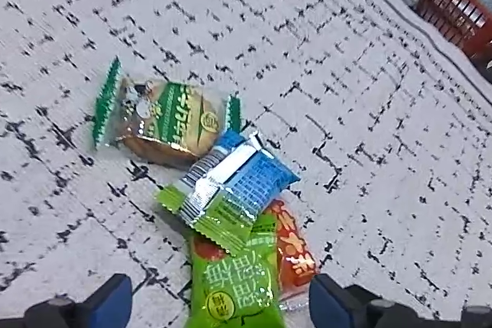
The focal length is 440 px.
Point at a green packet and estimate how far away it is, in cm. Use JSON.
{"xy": [234, 294], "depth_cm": 19.3}
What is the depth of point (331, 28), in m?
0.366
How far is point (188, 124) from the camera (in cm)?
23.5
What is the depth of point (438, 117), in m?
0.366
